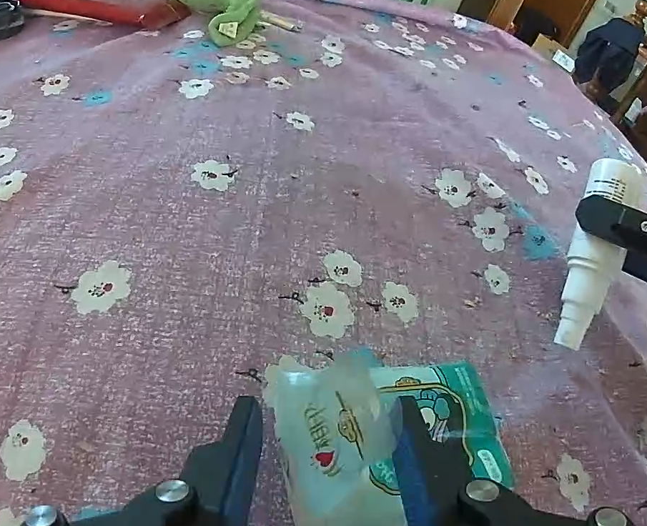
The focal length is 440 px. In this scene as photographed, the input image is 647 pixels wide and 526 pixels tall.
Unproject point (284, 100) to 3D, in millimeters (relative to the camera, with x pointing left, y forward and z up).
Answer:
(26, 282, 110)

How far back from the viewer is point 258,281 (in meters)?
0.179

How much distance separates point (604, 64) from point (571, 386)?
2.810 m

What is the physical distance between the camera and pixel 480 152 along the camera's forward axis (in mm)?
318

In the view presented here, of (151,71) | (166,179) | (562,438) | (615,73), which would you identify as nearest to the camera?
(562,438)

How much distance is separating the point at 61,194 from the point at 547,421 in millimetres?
249

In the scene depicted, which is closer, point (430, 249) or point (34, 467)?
point (34, 467)

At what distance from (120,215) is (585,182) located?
37.7 cm

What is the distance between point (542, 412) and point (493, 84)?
0.409 metres

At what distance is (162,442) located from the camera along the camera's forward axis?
0.126 metres

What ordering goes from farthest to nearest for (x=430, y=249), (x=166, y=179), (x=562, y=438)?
(x=430, y=249) > (x=166, y=179) > (x=562, y=438)

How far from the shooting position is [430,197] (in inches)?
10.03

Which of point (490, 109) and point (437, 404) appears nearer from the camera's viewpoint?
point (437, 404)

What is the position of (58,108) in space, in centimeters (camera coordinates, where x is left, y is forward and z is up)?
(15.8, 21.8, 9.6)

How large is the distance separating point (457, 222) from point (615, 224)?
0.097 m

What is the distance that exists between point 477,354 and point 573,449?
67 mm

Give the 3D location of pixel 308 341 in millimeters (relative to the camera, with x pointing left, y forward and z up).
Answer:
(6, 167, -30)

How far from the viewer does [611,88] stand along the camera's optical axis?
2.259 metres

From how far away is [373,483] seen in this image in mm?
110

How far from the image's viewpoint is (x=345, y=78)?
1.088 ft

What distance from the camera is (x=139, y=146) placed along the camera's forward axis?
8.40 inches

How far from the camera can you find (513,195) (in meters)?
0.294

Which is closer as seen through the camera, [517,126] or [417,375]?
[417,375]
